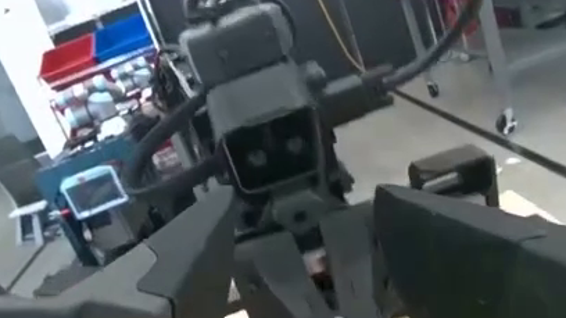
So how far away from us is point column 515, row 46 in this picture?
[A] 3.15 metres
[B] 2.19 metres
A
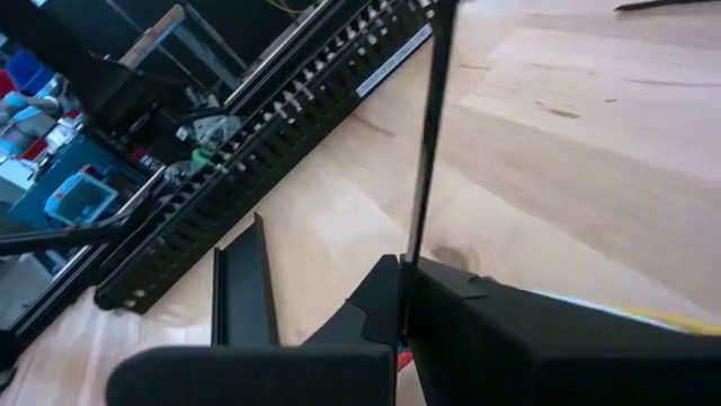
So how far away from us is point column 501, row 247 in this picture?
[A] 0.08 metres
[B] 0.04 metres
[C] 0.34 metres
[D] 0.17 metres
D
